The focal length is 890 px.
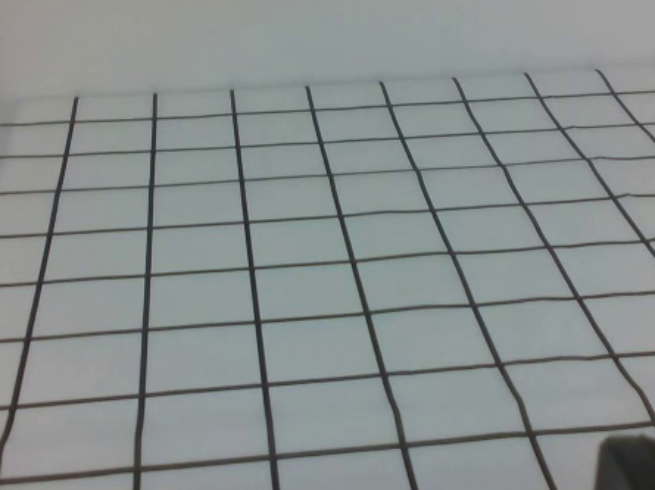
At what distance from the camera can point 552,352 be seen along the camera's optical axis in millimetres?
381

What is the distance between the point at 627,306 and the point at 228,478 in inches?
7.94

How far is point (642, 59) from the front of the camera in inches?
24.82

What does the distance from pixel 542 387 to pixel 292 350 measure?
10.5 cm

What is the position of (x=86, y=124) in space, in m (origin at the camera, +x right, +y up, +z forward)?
(-0.147, 0.073, 0.543)

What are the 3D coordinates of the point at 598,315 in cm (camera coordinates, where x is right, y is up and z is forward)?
(12.2, -3.2, 40.4)

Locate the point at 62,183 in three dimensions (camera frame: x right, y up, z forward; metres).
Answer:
(-0.146, 0.034, 0.489)

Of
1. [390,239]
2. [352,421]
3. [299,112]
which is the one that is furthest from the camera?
[299,112]

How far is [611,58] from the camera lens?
0.625 metres

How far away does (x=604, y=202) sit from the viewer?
0.485m

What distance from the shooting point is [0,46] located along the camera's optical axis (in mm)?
544

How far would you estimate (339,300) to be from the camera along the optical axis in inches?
16.11

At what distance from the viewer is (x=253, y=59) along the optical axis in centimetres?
57.8

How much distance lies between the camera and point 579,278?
0.426 metres

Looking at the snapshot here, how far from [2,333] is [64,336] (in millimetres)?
27

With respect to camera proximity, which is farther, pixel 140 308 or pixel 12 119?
pixel 12 119

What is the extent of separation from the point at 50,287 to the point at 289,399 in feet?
0.437

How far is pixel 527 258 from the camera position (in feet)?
1.443

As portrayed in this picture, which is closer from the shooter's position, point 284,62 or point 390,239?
point 390,239

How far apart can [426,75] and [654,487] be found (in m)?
0.535

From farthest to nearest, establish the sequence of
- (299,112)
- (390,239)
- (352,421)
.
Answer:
(299,112) > (390,239) > (352,421)

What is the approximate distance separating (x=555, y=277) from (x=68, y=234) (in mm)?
241
